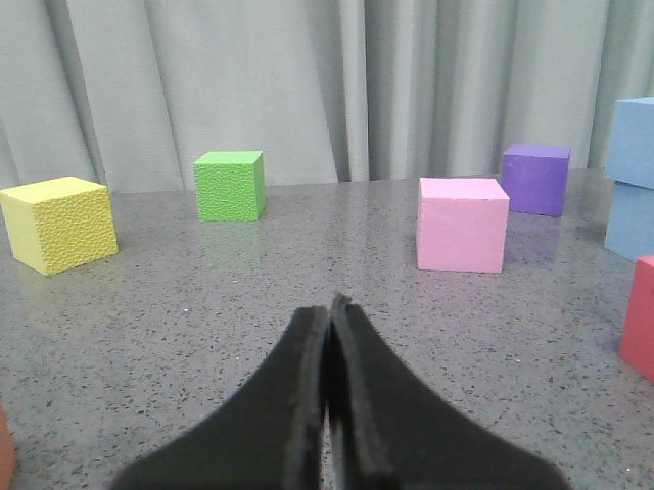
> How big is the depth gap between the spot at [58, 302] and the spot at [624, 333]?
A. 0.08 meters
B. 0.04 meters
A. 0.08 meters
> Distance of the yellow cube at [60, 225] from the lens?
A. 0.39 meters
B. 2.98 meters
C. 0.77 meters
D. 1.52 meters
A. 0.39 meters
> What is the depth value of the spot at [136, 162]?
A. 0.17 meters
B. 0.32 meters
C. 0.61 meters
C. 0.61 meters
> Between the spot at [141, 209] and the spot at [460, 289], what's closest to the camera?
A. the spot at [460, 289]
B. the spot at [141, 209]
A. the spot at [460, 289]
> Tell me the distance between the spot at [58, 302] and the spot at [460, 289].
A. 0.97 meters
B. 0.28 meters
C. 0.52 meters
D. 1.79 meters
B. 0.28 meters
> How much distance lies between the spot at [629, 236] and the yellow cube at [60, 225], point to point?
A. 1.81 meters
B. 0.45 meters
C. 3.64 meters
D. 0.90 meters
B. 0.45 meters
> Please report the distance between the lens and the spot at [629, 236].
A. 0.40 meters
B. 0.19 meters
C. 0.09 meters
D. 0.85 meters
A. 0.40 meters
